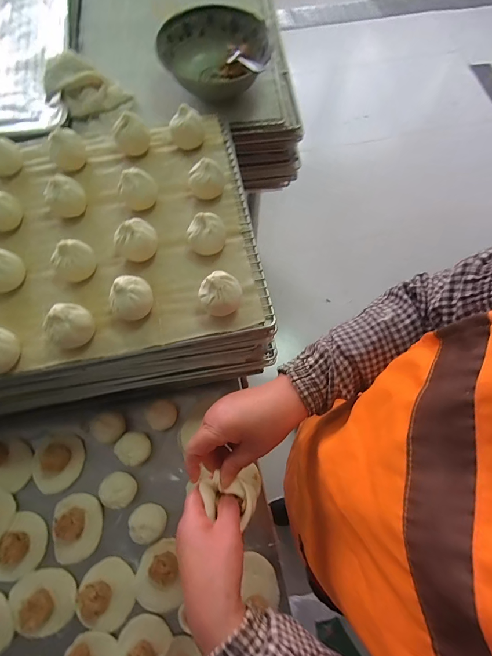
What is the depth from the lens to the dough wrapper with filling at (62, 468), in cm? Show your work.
Edges: (58, 435), (58, 493)
True size across the view ≈ 9.6 cm
Size in pixels = 493 − 435 = 58 px
Focal length ≈ 330 px
Depth = focal length × true size ÷ size in pixels = 330 × 9.6 ÷ 58 = 54.6 cm
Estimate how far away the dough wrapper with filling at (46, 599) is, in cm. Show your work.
Edges: (41, 568), (41, 638)
True size across the view ≈ 10.0 cm
Size in pixels = 638 − 568 = 70 px
Depth = focal length × true size ÷ size in pixels = 330 × 10.0 ÷ 70 = 47.1 cm
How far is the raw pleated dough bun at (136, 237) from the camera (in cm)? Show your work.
Edges: (136, 217), (136, 263)
True size across the view ≈ 6.1 cm
Size in pixels = 263 − 217 = 46 px
Depth = focal length × true size ÷ size in pixels = 330 × 6.1 ÷ 46 = 43.8 cm
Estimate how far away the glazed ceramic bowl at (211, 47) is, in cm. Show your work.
Edges: (156, 52), (270, 52)
True size across the view ≈ 20.6 cm
Size in pixels = 270 − 156 = 114 px
Depth = focal length × true size ÷ size in pixels = 330 × 20.6 ÷ 114 = 59.6 cm
